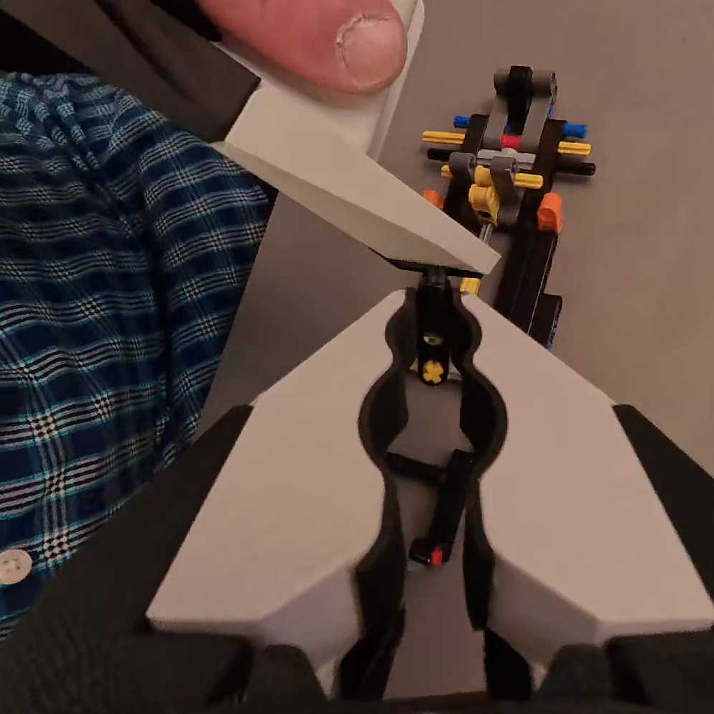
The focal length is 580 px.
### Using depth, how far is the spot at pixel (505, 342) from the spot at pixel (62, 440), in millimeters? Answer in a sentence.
distance from the spot at pixel (505, 342) to the spot at pixel (62, 440) is roughly 163 millimeters

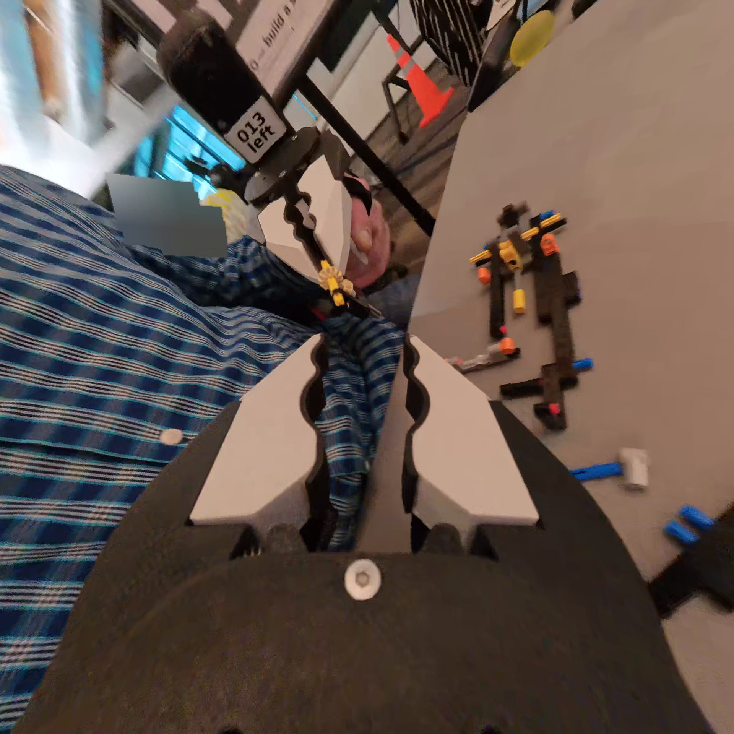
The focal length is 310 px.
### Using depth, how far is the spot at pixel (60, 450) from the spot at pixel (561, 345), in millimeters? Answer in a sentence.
distance from the spot at pixel (60, 450) to the spot at pixel (561, 345) is roughly 270 millimeters

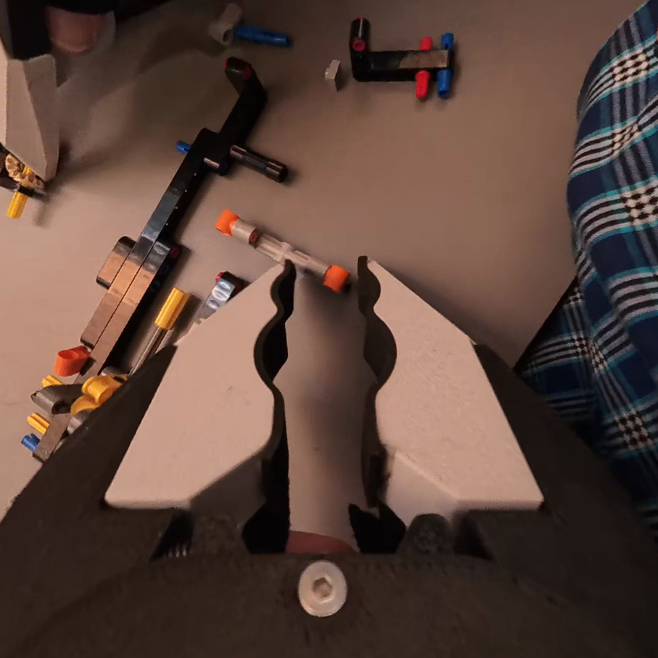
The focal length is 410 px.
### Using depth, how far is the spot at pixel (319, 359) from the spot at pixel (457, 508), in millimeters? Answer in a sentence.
distance from the spot at pixel (319, 359) to the spot at pixel (457, 508) is roughly 98 millimeters

